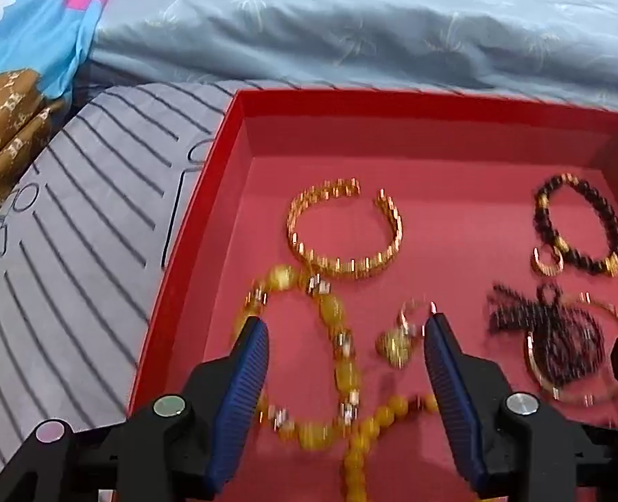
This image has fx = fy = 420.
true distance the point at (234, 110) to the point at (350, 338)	129 mm
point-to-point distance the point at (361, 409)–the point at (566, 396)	90 mm
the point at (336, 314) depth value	184 mm
